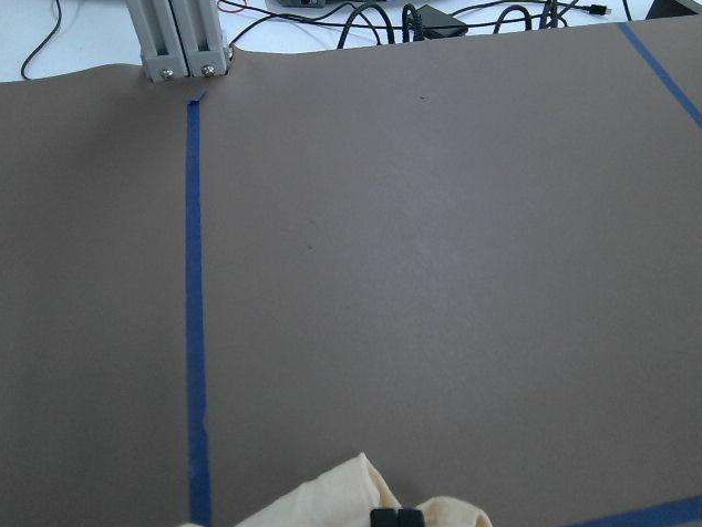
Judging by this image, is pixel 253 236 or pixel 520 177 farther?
pixel 520 177

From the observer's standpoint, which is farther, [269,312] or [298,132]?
[298,132]

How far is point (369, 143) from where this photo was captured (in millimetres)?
388

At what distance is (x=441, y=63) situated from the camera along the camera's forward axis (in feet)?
1.466

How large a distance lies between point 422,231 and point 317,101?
0.154 metres

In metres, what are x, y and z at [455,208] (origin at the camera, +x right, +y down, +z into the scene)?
(0.072, -0.038, 0.351)

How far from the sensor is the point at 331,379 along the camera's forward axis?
28.0 cm

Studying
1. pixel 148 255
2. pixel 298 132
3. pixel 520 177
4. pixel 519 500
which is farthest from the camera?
pixel 298 132

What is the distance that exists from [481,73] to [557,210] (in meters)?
0.157

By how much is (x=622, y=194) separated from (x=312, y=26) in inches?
18.76

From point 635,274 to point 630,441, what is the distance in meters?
0.109

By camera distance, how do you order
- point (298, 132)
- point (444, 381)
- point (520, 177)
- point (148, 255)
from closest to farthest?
point (444, 381), point (148, 255), point (520, 177), point (298, 132)

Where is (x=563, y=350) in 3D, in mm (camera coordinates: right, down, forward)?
(120, 49, 291)

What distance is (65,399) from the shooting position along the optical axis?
27.1 cm

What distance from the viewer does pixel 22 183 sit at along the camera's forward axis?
14.19 inches

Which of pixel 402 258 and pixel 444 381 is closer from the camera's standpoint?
pixel 444 381

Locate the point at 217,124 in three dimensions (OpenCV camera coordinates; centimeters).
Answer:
(-10.4, -10.8, 39.8)

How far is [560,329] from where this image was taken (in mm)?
298

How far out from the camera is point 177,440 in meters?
0.260

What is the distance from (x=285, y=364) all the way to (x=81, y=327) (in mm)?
121

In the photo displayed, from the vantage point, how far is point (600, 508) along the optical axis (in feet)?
0.797

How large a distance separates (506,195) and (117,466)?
0.289 metres

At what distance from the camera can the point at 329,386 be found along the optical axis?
277 millimetres
